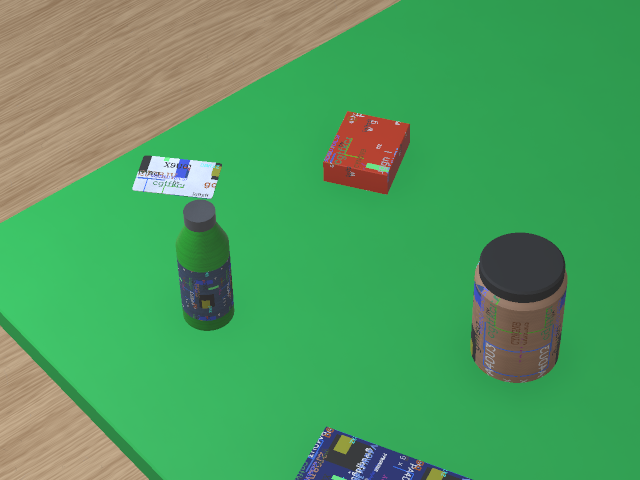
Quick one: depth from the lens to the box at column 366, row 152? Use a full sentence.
From the viewpoint of this photo, the box at column 366, row 152 is 1.89 meters away.

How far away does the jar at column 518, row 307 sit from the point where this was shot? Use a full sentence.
The estimated depth of the jar at column 518, row 307 from the camera is 1.63 meters.

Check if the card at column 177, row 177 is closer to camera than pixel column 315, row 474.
Nope.

